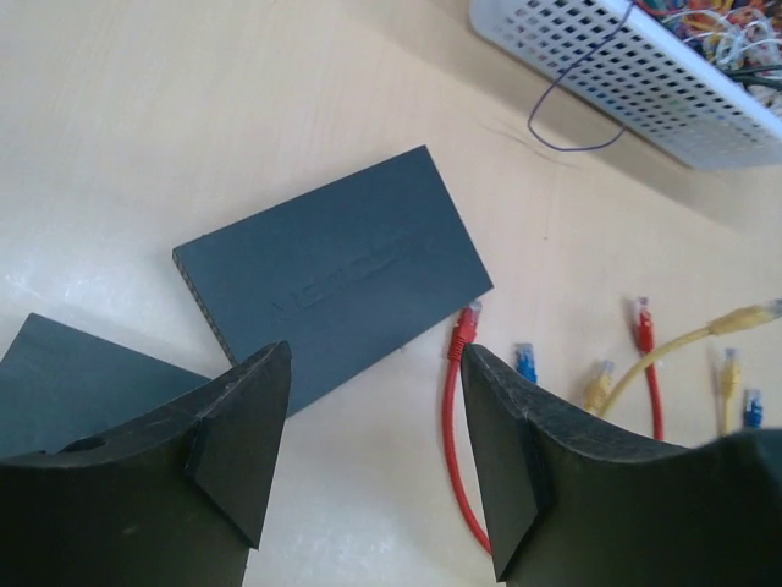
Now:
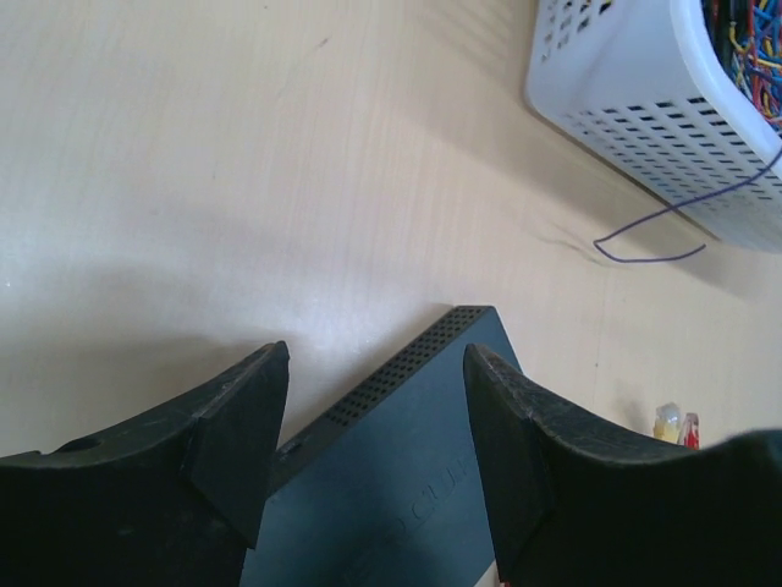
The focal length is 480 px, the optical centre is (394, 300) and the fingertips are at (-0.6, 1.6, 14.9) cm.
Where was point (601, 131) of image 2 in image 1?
[527, 39]
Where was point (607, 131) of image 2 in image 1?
[531, 38]
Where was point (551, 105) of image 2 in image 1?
[484, 20]
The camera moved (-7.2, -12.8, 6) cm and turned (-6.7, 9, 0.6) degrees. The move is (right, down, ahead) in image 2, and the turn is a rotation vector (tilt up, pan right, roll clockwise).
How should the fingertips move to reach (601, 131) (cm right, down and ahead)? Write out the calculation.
In image 1: (527, 39)
Lens distortion: small
Corrected for the turn = (527, 39) rotated by (6.7, -9, -0.6) degrees = (452, -30)
Parallax in y = -30 − 131 = -161 px
Pixels from centre = -30 − 300 = -330 px
Depth = (focal length × move down − pixels from centre × move ahead) ÷ parallax = (480 × (-12.8) − (-330) × 6) ÷ (-161) = (-6144 − (-1980)) ÷ (-161) = -4164 ÷ (-161) = 25.9 cm
Right of the camera ≈ 11.3 cm
Down from the camera ≈ -9.2 cm
Offset = (right, down, depth) − fingertips = (11.3, -9.2, 25.9) − (-0.6, 1.6, 14.9) = (11.9, -10.8, 11.0) cm
Would closing now pinch that exact spot? no
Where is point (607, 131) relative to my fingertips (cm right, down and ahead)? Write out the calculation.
In image 1: (531, 38)
Lens distortion: small
Corrected for the turn = (531, 38) rotated by (6.7, -9, -0.6) degrees = (456, -31)
Parallax in y = -31 − 131 = -162 px
Pixels from centre = -31 − 300 = -331 px
Depth = (focal length × move down − pixels from centre × move ahead) ÷ parallax = (480 × (-12.8) − (-331) × 6) ÷ (-162) = (-6144 − (-1986)) ÷ (-162) = -4158 ÷ (-162) = 25.7 cm
Right of the camera ≈ 11.5 cm
Down from the camera ≈ -9.1 cm
Offset = (right, down, depth) − fingertips = (11.5, -9.1, 25.7) − (-0.6, 1.6, 14.9) = (12.1, -10.7, 10.8) cm
Would closing now pinch that exact spot? no
